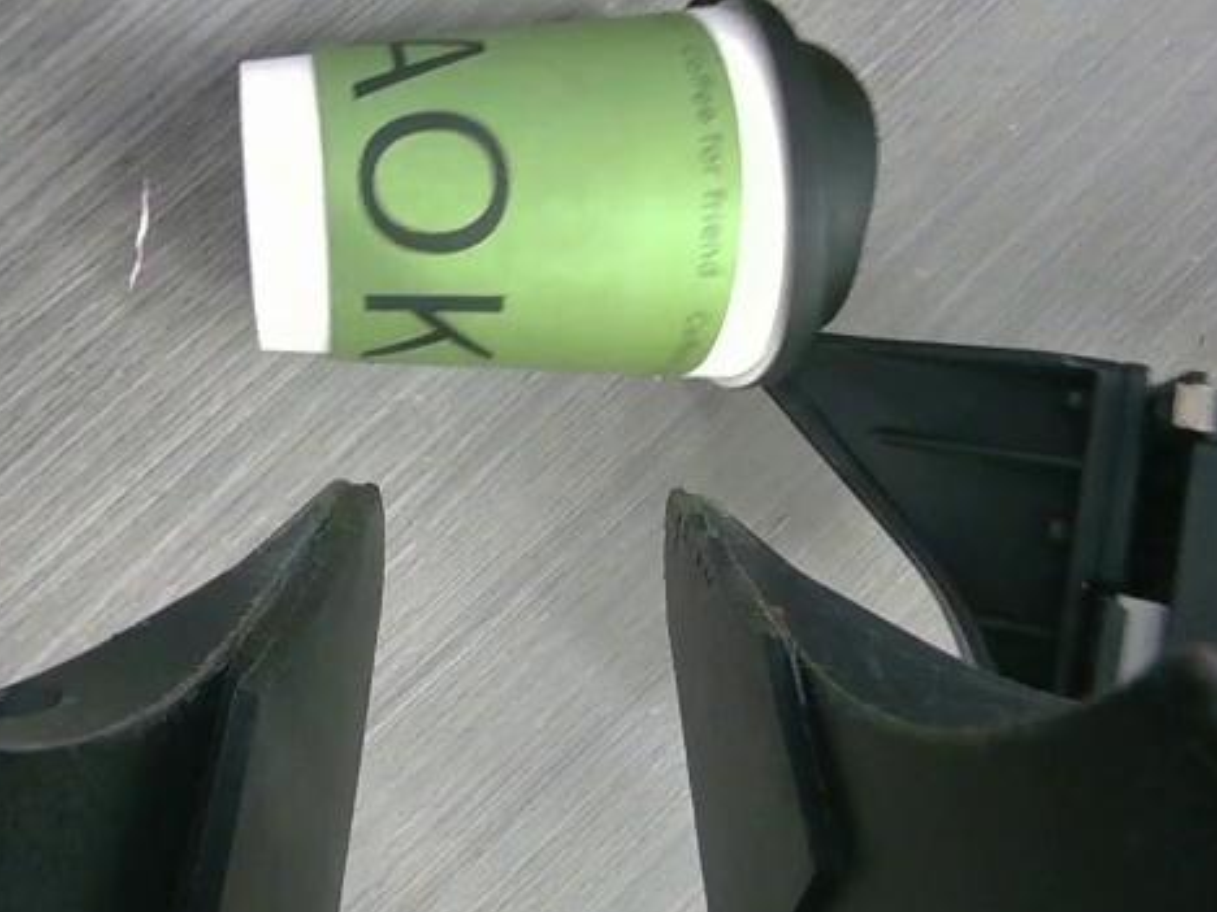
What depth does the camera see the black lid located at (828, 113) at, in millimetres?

It's roughly 206 millimetres from the lens.

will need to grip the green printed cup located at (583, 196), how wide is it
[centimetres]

7.0 centimetres wide.

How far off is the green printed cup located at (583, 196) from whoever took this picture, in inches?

Roughly 7.7 inches.

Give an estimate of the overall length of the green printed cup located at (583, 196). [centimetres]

Maybe 12.7 centimetres.

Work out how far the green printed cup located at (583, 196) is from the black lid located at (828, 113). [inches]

2.2 inches or so.

